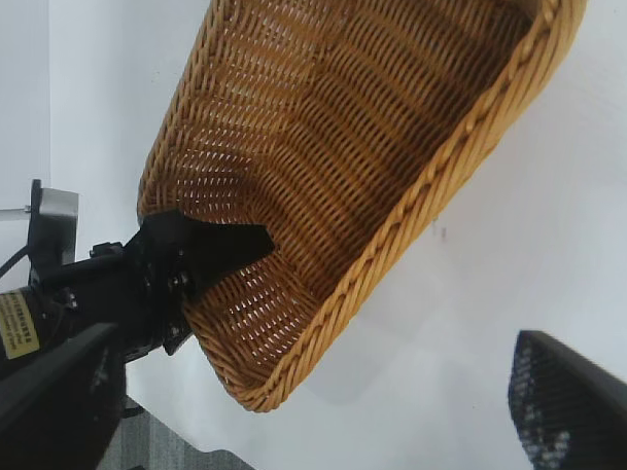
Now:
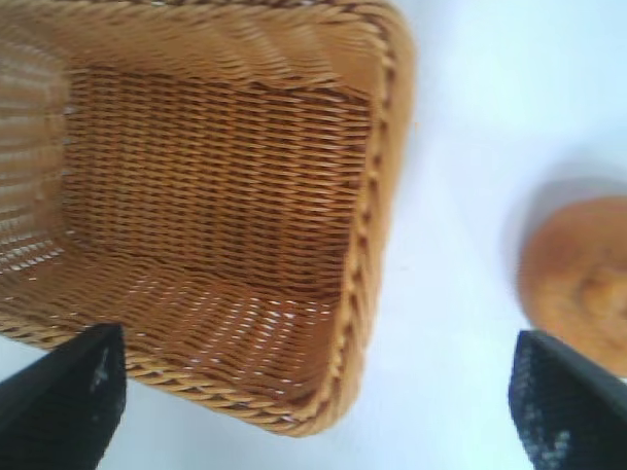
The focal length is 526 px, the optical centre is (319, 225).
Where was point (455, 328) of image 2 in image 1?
out of view
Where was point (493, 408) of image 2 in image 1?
out of view
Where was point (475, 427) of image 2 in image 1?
out of view
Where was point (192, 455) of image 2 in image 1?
out of view
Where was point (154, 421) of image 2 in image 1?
out of view
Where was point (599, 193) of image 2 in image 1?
out of view
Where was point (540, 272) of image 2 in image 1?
out of view
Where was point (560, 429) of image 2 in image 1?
on the gripper
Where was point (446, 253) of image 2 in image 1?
out of view
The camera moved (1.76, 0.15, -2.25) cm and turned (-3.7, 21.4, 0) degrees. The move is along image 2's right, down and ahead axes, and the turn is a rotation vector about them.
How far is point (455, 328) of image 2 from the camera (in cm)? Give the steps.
Match in image 1: out of view, so can't triangulate
Estimated depth ≈ 28.7 cm
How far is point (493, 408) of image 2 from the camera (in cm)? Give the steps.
Match in image 1: out of view, so can't triangulate
Estimated depth ≈ 28.5 cm
